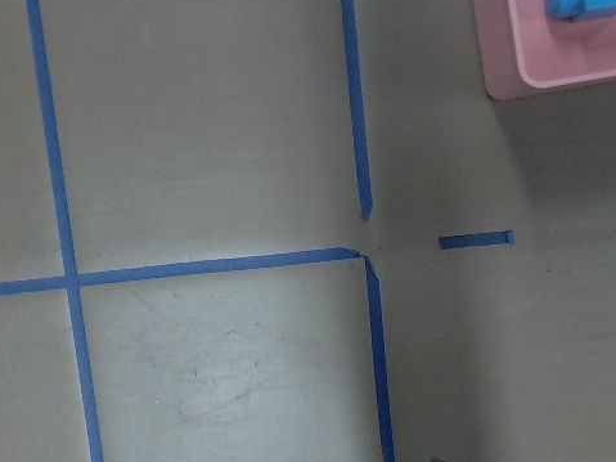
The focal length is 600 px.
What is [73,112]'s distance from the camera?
47.8 centimetres

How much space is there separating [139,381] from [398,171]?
26.9cm

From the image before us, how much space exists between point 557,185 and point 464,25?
14.6cm

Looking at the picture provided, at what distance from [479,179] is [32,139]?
352 millimetres

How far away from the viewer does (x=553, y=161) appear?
47.1 cm

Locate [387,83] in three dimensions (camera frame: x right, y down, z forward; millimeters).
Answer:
(63, -116, 472)

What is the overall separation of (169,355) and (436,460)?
0.779 ft

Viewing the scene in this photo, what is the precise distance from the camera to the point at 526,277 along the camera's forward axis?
476mm

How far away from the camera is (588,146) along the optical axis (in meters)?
0.470

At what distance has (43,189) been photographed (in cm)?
48.1

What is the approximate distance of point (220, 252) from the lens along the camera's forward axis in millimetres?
481

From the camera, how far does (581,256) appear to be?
474mm

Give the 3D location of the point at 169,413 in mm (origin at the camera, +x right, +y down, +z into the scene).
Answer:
(-114, 150, 487)

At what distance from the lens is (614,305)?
1.560ft

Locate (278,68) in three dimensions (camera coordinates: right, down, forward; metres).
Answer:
(-0.023, -0.126, 0.473)

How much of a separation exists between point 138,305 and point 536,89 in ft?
1.102

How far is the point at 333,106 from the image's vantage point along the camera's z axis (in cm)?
47.4

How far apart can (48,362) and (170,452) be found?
123 millimetres
